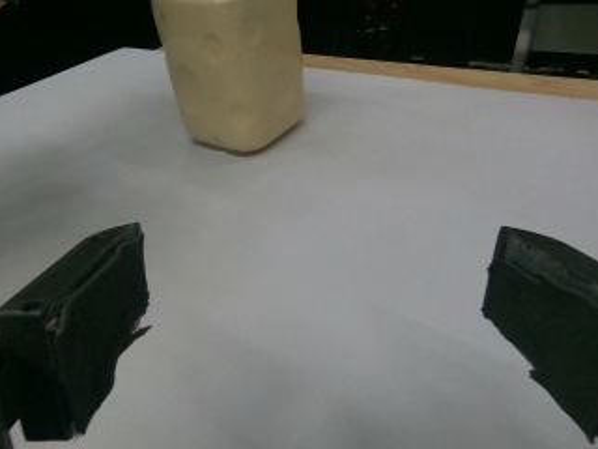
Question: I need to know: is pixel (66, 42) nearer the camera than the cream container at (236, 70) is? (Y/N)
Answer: N

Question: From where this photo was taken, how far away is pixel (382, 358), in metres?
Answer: 0.171m

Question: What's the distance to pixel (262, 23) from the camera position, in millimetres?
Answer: 264mm

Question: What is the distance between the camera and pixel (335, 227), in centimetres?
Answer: 23.9cm

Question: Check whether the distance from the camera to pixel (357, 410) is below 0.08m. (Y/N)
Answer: N

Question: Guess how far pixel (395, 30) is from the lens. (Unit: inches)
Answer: 72.4in

